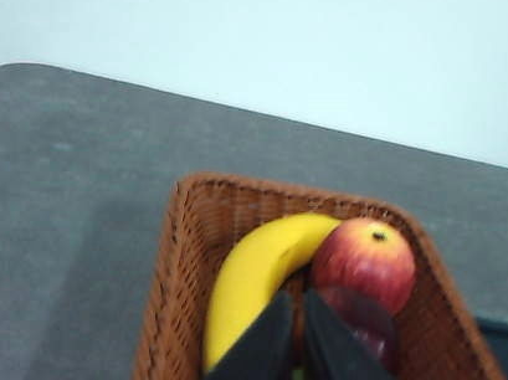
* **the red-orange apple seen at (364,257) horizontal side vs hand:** Right.
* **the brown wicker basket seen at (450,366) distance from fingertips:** 247mm.
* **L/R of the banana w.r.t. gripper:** Left.
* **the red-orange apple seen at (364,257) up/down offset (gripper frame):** Down: 110mm.
